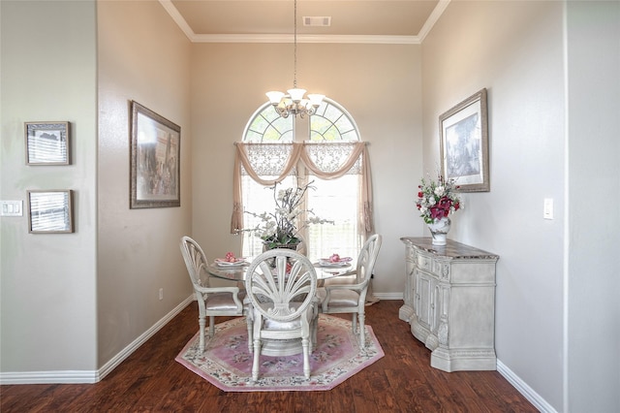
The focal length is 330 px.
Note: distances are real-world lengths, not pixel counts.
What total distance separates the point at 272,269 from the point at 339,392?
1.04 meters

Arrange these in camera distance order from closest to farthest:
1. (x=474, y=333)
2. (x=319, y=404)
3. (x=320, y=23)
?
(x=319, y=404)
(x=474, y=333)
(x=320, y=23)

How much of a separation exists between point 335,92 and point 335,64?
15.4 inches

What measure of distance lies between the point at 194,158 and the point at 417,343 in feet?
11.8

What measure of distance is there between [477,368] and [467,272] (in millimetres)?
765

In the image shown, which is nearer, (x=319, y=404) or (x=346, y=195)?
(x=319, y=404)

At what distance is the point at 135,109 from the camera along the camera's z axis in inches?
120

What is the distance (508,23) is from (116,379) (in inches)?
160

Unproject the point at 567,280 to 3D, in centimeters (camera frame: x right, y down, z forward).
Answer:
(151, 44, 195)

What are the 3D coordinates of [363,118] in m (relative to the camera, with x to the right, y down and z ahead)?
(0.75, -1.22, 4.61)

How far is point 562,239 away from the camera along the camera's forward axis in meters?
1.98

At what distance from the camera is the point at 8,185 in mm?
2488

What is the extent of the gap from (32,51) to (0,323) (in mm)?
2054

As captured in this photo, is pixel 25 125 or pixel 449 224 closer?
pixel 25 125

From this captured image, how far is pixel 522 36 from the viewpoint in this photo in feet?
7.81

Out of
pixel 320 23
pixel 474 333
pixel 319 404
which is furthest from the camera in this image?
pixel 320 23

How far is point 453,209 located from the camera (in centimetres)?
311

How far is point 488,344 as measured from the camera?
269 centimetres

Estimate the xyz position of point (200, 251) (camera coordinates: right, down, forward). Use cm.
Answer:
(-112, 46, 339)

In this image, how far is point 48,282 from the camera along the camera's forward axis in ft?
8.21

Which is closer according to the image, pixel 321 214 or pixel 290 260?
pixel 290 260

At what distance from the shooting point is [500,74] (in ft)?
8.77

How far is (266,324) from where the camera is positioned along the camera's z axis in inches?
104
